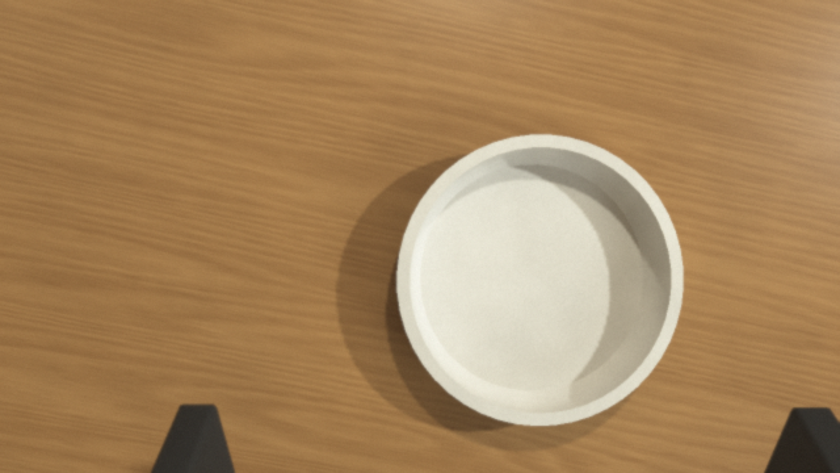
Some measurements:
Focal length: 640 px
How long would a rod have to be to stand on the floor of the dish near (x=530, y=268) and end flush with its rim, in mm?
12 millimeters.
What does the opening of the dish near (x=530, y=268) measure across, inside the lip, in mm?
81 millimeters.
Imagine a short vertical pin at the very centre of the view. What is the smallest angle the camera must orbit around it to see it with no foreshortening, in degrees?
86°.
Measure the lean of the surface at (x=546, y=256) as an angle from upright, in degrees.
90°.
